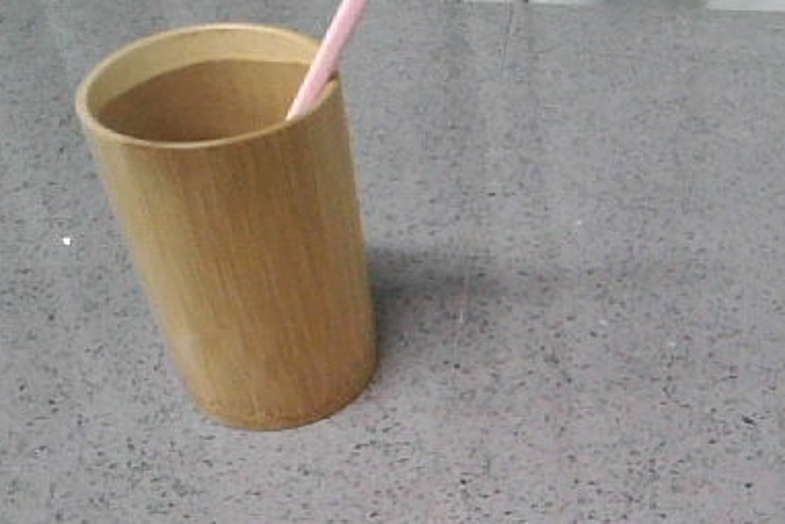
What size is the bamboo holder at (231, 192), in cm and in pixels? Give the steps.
Physical size ~ 14.5 cm
Edges: (184, 29), (323, 415)
Apparent size = sqrt((323 - 184)**2 + (415 - 29)**2) = 410 px
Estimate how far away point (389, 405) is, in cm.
40.7
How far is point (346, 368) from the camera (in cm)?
39.2
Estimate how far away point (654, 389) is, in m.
0.415
